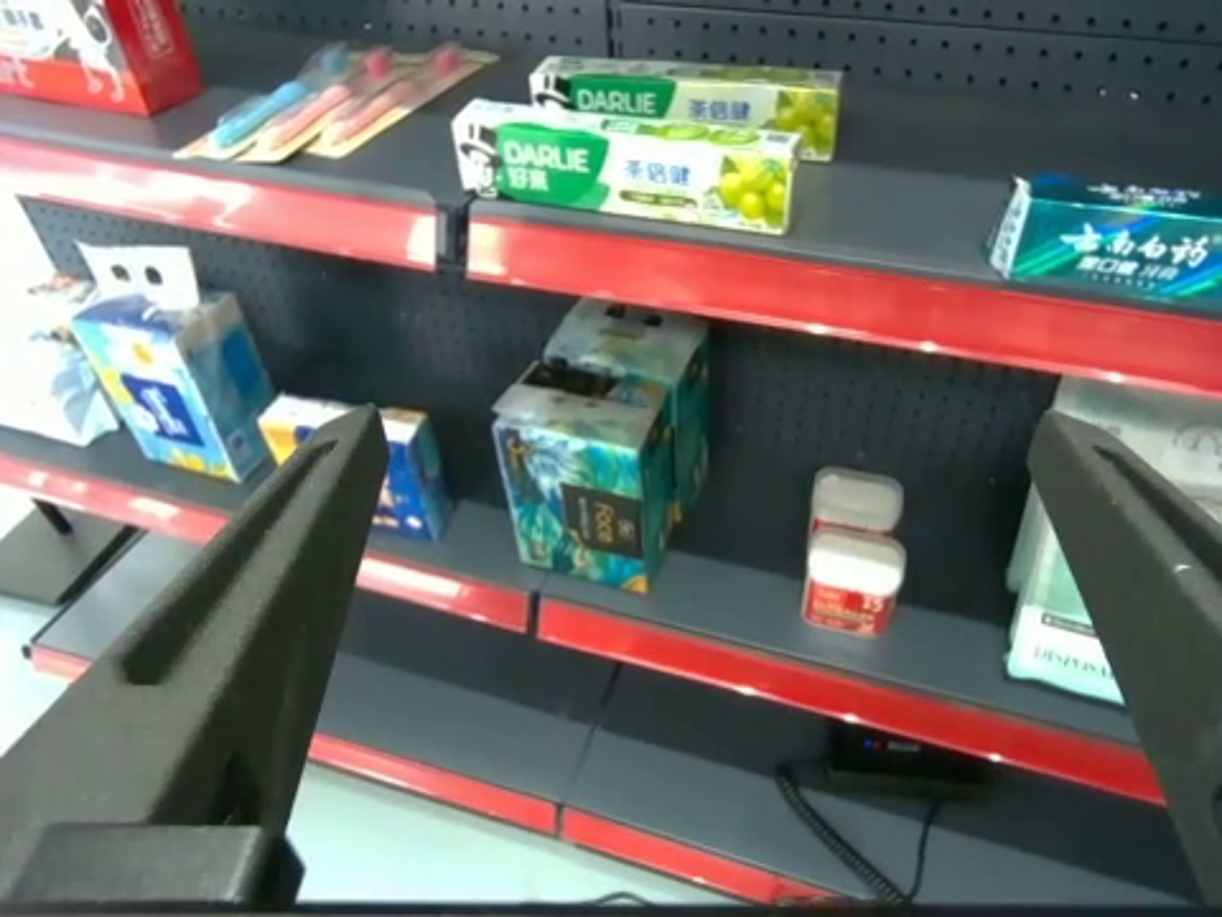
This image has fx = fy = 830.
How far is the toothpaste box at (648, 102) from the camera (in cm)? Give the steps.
Physical size ≈ 21.5 cm
Endpoints: (531, 94), (839, 116)
Size in pixels = √((839 − 531)² + (116 − 94)²) = 309 px
Depth = focal length × physical size ÷ size in pixels = 830 × 21.5 ÷ 309 = 57.8 cm
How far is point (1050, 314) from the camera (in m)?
0.451
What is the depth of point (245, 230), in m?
0.572
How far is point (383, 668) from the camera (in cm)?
108.6
